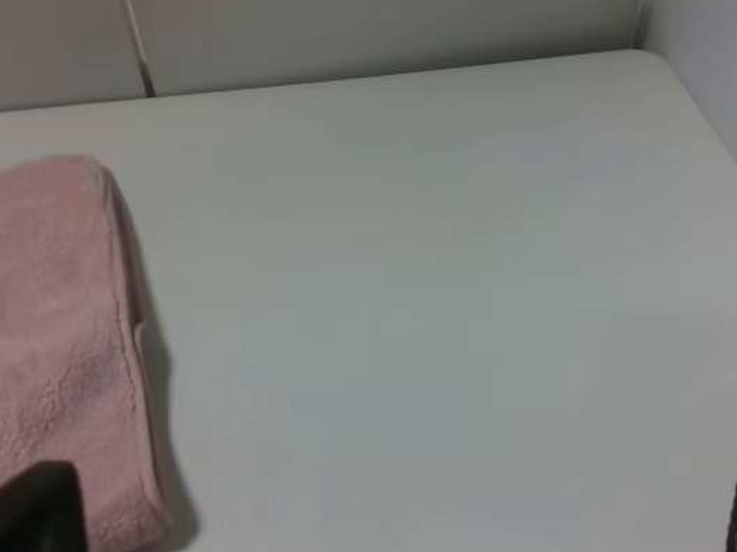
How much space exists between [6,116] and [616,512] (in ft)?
1.816

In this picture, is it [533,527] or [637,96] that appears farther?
[637,96]

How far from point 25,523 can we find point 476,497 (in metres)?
0.338

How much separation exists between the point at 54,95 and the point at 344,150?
0.259 meters

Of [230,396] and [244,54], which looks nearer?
[230,396]

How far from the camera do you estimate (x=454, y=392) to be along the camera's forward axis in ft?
1.499

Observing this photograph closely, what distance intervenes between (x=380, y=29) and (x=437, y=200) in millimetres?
207

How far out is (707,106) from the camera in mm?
644

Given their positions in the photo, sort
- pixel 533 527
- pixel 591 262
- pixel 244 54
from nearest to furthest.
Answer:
pixel 533 527
pixel 591 262
pixel 244 54

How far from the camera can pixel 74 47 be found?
2.252 feet

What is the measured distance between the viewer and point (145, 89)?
28.13 inches

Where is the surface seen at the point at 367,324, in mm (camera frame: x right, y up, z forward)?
(0, -29, 495)

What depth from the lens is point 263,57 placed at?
71.4 cm

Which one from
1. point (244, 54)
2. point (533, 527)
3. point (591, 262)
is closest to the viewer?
point (533, 527)

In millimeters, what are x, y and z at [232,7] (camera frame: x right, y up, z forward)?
(-107, 211, 681)

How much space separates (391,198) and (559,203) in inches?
4.48

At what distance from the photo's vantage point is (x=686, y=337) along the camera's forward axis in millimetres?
481

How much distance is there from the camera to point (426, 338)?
1.594ft

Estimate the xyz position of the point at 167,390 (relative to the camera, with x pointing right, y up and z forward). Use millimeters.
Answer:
(-110, -62, 464)

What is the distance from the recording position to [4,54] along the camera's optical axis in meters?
0.683

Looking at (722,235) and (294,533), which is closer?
(294,533)

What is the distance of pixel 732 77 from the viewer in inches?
23.78

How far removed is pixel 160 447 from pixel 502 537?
0.178 m
